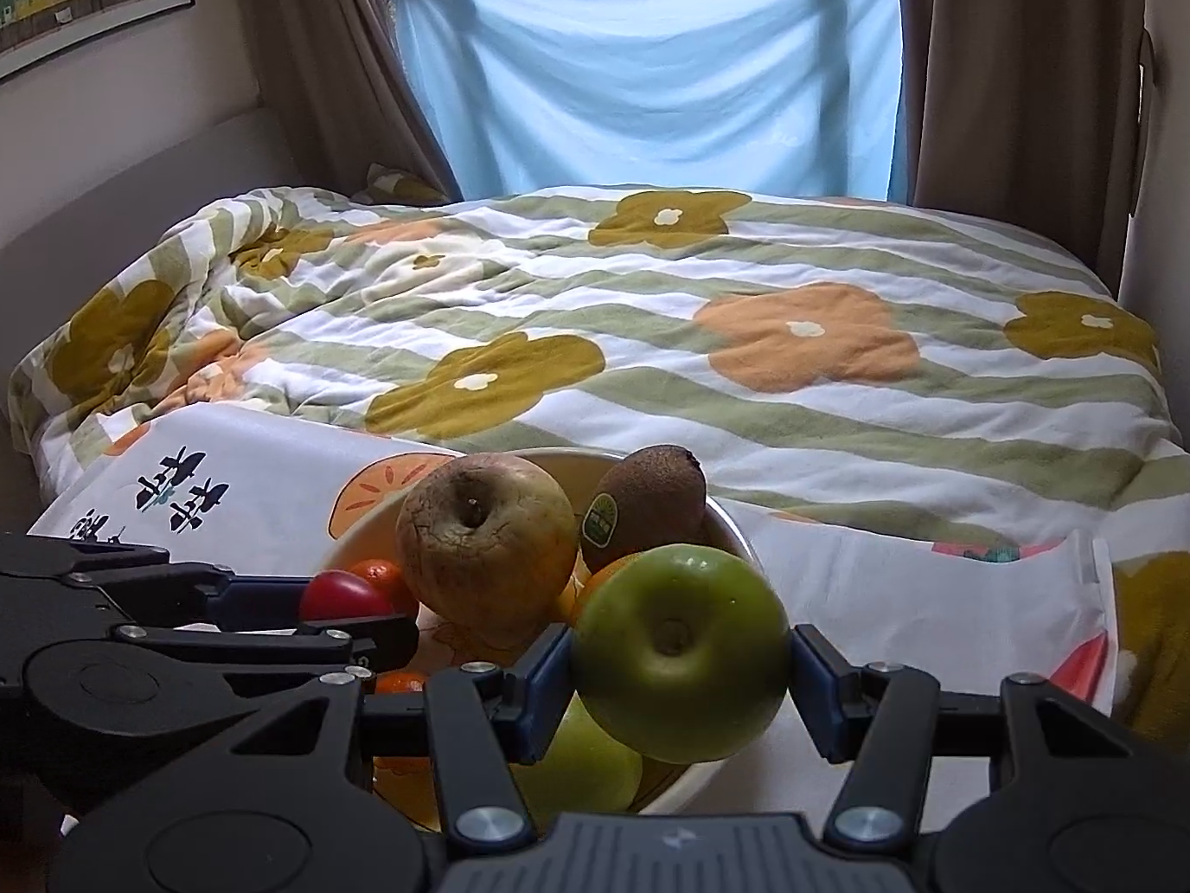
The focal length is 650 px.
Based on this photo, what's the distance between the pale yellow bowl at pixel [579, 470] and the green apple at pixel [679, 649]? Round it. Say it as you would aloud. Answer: nineteen centimetres
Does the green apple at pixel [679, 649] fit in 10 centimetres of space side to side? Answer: yes
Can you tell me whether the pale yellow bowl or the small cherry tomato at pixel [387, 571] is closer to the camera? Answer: the small cherry tomato
